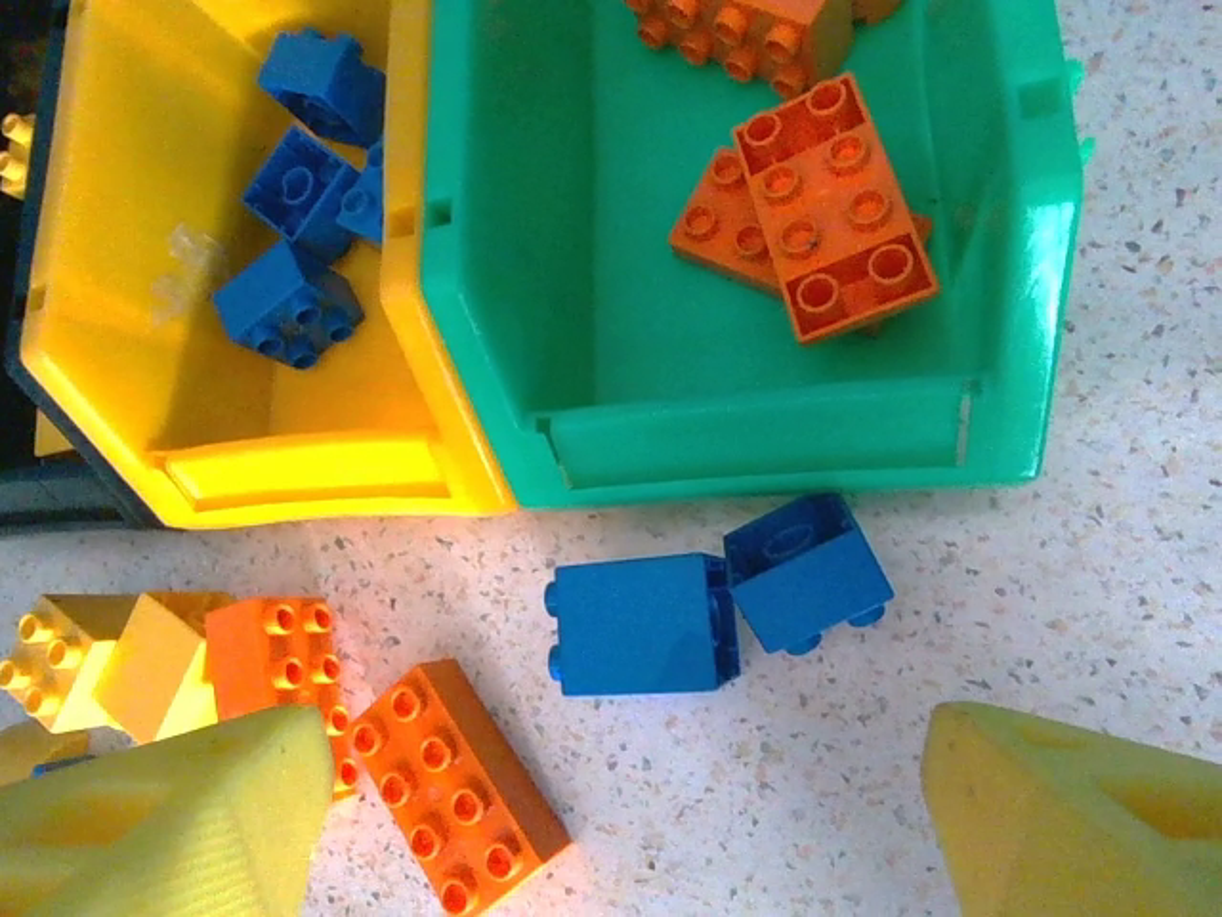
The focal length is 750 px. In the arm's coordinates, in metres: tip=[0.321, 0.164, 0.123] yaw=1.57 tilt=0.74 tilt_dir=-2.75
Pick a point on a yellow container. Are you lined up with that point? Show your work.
Yellow container: at (159, 425)
Spot straight below the gripper: (764, 683)
Offset right in the picture ~ -0.165 m
Offset up in the picture ~ 0.074 m
Picture right, in the arm's axes = (cos(yaw), sin(yaw)) = (cos(1.57), sin(1.57)) = (0.001, 1.000)
Picture up, in the arm's axes = (-sin(yaw), cos(yaw)) = (-1.000, 0.001)
Move = offset right * picture right + offset up * picture up = -0.165 * (0.001, 1.000) + 0.074 * (-1.000, 0.001) = (-0.074, -0.165) m
Target = tip + move = (0.321, 0.164) + (-0.074, -0.165) = (0.247, -0.001) m
Length of the move = sqrt((-0.074)**2 + (-0.165)**2) = 0.181 m
Lined up (within 0.02 m)? 0.181 >= 0.02, so no
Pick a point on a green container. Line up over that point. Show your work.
Green container: at (631, 377)
Spot straight below the gripper: (764, 683)
Offset right in the picture ~ -0.033 m
Offset up in the picture ~ 0.086 m
Picture right, in the arm's axes = (cos(yaw), sin(yaw)) = (cos(1.57), sin(1.57)) = (0.001, 1.000)
Picture up, in the arm's axes = (-sin(yaw), cos(yaw)) = (-1.000, 0.001)
Move = offset right * picture right + offset up * picture up = -0.033 * (0.001, 1.000) + 0.086 * (-1.000, 0.001) = (-0.086, -0.033) m
Target = tip + move = (0.321, 0.164) + (-0.086, -0.033) = (0.235, 0.131) m
Length of the move = sqrt((-0.086)**2 + (-0.033)**2) = 0.092 m
Already lined up (within 0.02 m)? 0.092 >= 0.02, so no
